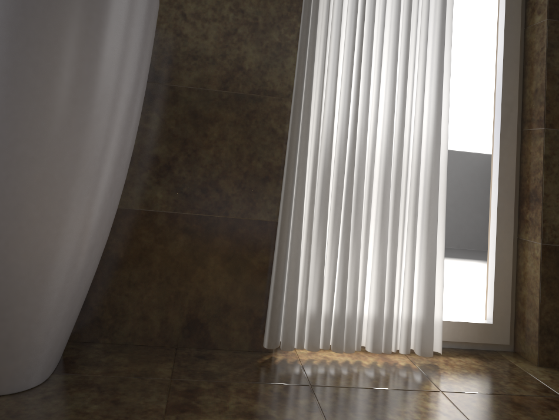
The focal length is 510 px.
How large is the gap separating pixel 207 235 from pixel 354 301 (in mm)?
449

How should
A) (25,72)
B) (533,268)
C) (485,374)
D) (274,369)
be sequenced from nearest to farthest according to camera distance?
1. (25,72)
2. (274,369)
3. (485,374)
4. (533,268)

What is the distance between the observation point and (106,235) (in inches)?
48.4

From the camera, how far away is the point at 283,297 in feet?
4.88

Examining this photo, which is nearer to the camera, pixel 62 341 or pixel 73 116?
pixel 73 116

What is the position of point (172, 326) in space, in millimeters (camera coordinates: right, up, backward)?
(-292, -308, -1499)

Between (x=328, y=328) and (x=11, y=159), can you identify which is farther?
(x=328, y=328)

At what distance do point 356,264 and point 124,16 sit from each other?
2.99 feet

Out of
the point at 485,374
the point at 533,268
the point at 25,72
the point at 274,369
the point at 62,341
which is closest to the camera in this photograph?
the point at 25,72

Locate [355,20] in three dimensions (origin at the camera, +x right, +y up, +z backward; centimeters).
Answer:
(23, 55, -143)

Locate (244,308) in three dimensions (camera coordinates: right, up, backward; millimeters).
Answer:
(-98, -267, -1522)

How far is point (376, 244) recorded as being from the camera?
1511mm

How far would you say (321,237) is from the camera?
57.9 inches

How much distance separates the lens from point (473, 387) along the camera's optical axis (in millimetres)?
1450

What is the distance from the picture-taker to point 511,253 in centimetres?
173

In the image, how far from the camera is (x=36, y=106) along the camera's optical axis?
0.98 metres

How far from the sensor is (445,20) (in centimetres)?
147

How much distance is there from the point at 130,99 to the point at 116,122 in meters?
0.07

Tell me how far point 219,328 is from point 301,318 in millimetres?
229

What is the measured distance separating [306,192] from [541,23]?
97 cm

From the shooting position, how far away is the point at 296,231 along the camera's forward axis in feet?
4.77

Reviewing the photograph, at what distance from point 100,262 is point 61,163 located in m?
0.48

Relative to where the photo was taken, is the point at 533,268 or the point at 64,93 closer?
the point at 64,93
